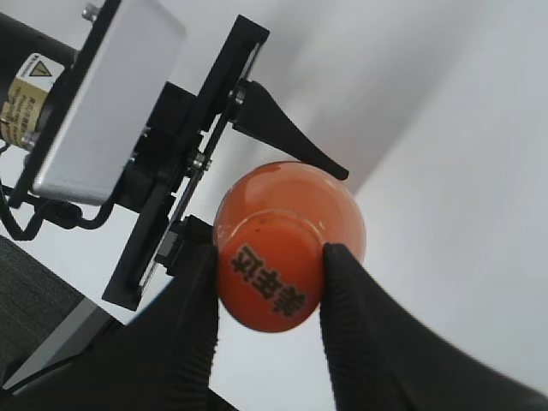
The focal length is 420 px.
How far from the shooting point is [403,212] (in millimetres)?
331

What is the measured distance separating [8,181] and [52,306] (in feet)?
3.493

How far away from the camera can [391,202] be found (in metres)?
0.332

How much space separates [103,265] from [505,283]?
0.333 m

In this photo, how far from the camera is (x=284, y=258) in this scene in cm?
11.1

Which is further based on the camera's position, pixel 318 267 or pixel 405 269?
pixel 405 269

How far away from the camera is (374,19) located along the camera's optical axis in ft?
1.053

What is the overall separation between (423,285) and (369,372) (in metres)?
0.288

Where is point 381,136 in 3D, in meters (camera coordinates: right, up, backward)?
(0.082, 0.042, -0.328)

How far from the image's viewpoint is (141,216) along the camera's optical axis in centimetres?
20.2

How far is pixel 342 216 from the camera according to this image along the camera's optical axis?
0.522ft

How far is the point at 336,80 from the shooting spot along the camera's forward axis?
1.080 ft

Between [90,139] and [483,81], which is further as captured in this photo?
[483,81]

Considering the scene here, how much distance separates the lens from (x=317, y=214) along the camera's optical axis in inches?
5.79

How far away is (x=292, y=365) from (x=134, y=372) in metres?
0.318

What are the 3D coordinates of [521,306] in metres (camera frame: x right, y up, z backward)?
(0.188, -0.089, -0.325)

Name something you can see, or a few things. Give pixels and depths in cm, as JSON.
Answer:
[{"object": "cap", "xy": [269, 282], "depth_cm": 11.2}]
